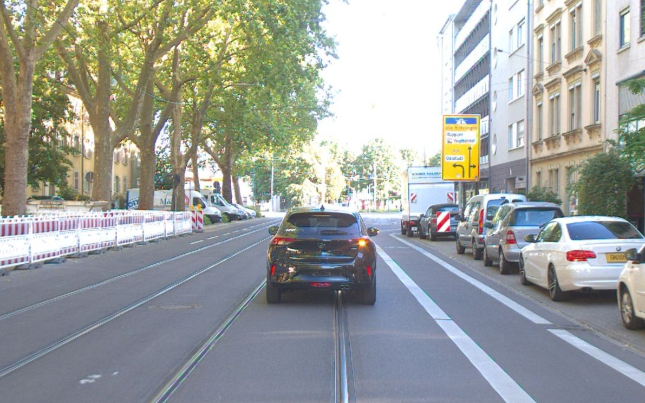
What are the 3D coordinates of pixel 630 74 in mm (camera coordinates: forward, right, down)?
(31241, 11156, -4389)

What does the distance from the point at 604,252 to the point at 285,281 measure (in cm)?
529

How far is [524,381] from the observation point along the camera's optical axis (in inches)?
307

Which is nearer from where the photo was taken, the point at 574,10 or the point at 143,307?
the point at 143,307

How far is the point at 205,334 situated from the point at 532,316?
4.99 meters

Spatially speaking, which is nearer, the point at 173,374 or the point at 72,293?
the point at 173,374

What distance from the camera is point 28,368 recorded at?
8.05 metres

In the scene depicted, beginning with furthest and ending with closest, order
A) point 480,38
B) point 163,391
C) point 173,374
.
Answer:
point 480,38, point 173,374, point 163,391

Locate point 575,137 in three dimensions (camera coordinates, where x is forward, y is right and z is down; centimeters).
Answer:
(3859, 1128, -272)

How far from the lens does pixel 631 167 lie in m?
27.4

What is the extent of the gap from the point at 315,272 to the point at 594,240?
4740mm

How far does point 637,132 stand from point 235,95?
41527 millimetres

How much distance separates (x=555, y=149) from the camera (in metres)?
42.2

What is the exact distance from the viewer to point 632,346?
33.1ft

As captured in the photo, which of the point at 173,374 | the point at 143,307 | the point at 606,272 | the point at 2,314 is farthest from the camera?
the point at 606,272

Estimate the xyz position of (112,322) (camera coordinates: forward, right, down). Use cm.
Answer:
(1102, -261, 144)

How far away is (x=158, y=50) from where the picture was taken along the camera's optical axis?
4157 cm

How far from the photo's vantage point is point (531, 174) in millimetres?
47348

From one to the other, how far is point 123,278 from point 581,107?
25865mm

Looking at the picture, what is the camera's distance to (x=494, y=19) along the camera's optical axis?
5869 cm

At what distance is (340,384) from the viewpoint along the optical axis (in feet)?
24.4

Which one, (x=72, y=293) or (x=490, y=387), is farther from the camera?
(x=72, y=293)

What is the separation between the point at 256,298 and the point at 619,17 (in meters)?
23.5
